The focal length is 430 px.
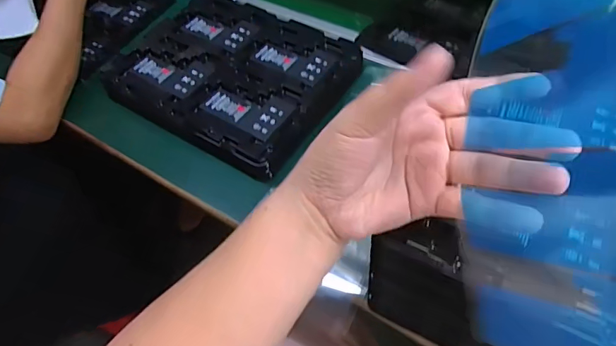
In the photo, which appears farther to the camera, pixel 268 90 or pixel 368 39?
pixel 368 39

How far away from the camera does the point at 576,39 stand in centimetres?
25.9

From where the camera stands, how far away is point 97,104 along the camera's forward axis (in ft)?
1.856

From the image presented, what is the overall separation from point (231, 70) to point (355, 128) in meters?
0.358

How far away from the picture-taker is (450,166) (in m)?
0.240

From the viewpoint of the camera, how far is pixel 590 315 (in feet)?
0.786

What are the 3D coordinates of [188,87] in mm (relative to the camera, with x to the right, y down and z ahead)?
(-148, -108, 533)

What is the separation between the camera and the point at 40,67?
19.84 inches

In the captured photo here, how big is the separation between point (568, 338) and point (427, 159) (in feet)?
0.401

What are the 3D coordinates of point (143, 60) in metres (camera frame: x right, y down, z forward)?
(-0.218, -0.150, 0.564)

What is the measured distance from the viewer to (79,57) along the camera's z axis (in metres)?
0.586

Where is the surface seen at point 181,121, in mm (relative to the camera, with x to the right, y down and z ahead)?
(-148, -61, 505)

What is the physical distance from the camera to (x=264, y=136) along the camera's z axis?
48.0 centimetres

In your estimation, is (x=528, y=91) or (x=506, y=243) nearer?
(x=528, y=91)

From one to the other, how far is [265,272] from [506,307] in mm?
138

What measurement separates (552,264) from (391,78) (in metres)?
0.153

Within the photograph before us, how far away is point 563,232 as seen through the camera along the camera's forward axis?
0.266m

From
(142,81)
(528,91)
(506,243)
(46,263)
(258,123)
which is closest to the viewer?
(528,91)

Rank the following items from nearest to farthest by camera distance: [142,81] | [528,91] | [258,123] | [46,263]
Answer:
[528,91], [258,123], [142,81], [46,263]

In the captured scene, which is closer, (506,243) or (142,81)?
(506,243)

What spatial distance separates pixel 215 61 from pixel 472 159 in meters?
0.408

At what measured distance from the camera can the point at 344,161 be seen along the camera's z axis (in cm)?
23.3

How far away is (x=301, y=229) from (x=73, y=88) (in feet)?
1.546
